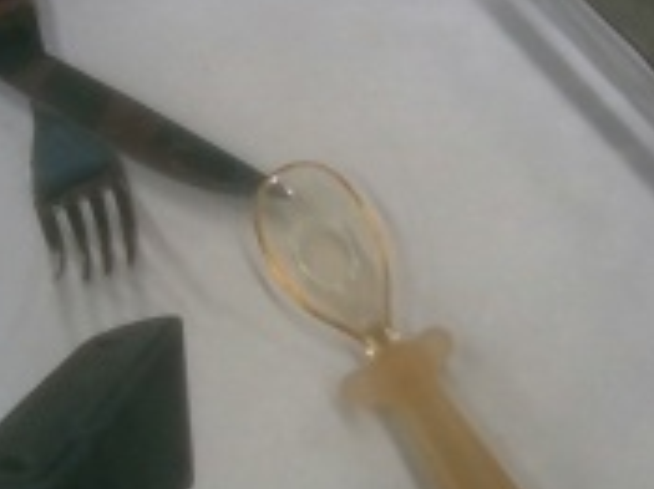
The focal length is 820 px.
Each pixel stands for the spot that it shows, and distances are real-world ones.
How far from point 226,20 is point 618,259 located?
0.131 meters

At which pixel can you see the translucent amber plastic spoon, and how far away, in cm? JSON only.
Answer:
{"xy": [439, 438], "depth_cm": 17.5}

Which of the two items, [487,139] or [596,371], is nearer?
[596,371]

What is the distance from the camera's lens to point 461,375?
0.185 meters

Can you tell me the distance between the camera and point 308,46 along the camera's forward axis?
9.32 inches

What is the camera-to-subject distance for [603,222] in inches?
7.85

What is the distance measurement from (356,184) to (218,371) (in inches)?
2.36

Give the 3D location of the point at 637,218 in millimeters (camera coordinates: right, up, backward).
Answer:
(78, 7, -199)

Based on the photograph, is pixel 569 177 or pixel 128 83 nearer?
pixel 569 177

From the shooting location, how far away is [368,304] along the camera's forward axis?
19.6 centimetres

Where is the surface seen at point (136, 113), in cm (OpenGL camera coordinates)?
(-5.0, 3.4, -22.4)

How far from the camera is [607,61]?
0.729 feet

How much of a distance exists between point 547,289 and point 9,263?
5.32 inches

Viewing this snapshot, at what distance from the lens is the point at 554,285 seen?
192 millimetres

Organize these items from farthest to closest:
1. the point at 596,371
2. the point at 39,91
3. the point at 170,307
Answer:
the point at 39,91, the point at 170,307, the point at 596,371

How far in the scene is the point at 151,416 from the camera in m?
0.089

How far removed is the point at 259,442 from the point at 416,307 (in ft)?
0.159

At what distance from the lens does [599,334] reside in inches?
7.29
